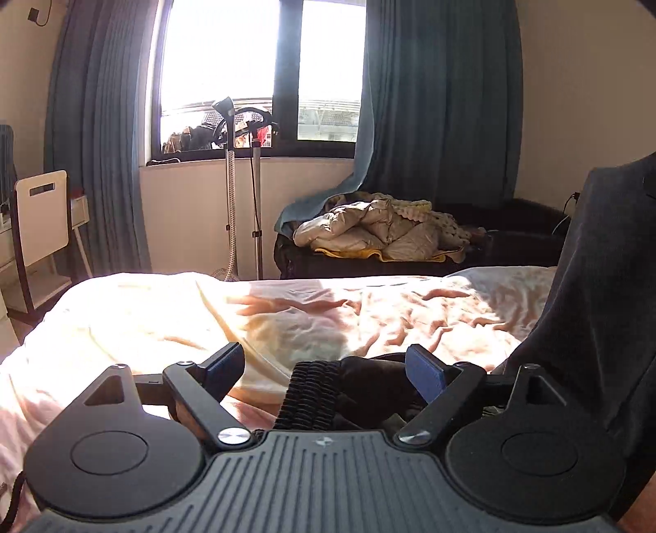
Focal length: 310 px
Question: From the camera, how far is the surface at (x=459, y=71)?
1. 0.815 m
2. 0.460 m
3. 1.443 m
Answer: 3.

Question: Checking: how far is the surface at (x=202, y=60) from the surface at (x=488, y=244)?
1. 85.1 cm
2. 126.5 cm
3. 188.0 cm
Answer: 3.

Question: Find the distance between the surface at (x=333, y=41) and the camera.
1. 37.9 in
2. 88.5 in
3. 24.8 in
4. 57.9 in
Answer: 4.

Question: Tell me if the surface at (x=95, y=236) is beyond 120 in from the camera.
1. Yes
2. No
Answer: 2.

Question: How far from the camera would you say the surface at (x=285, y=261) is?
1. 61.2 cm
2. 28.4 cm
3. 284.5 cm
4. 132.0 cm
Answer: 4.

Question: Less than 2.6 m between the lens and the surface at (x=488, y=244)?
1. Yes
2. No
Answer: 1.

